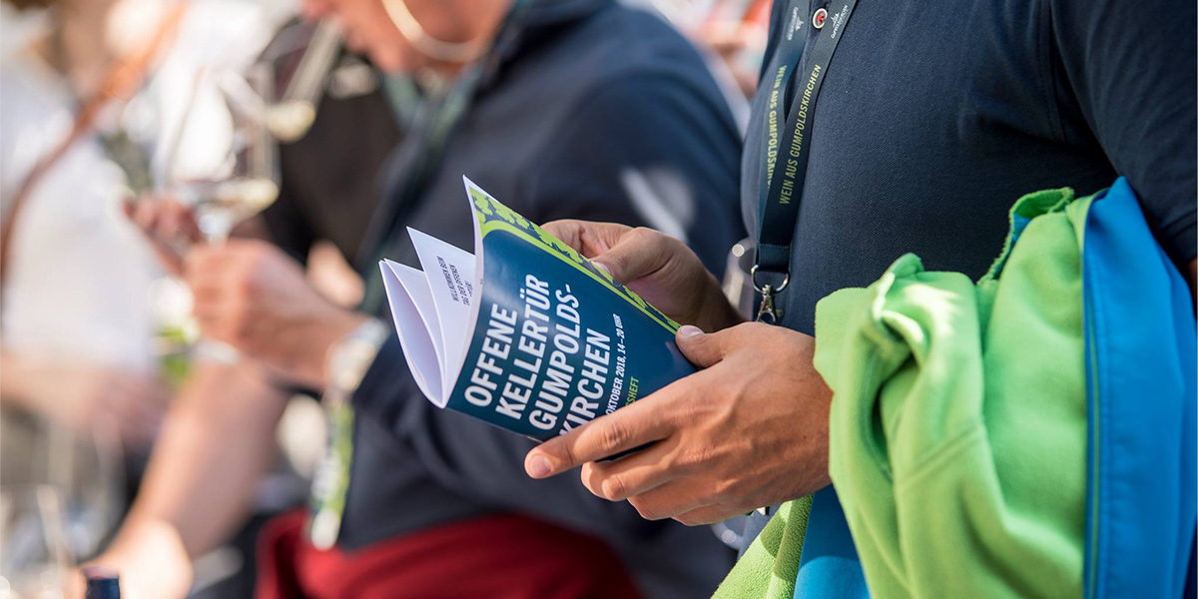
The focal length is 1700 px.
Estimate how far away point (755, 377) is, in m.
1.01
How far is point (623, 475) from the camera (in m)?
1.03
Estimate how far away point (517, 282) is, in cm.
97.6
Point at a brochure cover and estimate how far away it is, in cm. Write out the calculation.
Position in the image: (526, 328)
Edge pixels: (382, 274), (682, 376)
Span in the image = √((682 − 382)² + (376 − 274)²) = 317 px
True span ≈ 18.5 cm
Depth = focal length × true span ÷ span in the image = 1700 × 18.5 ÷ 317 = 99.2 cm
